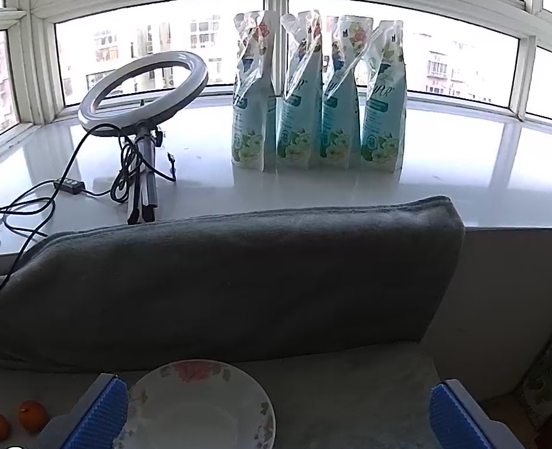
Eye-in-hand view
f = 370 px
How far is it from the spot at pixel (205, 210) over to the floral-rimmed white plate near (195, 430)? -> 0.256 m
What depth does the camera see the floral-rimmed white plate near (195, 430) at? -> 0.362 m
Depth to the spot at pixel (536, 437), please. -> 0.532 m
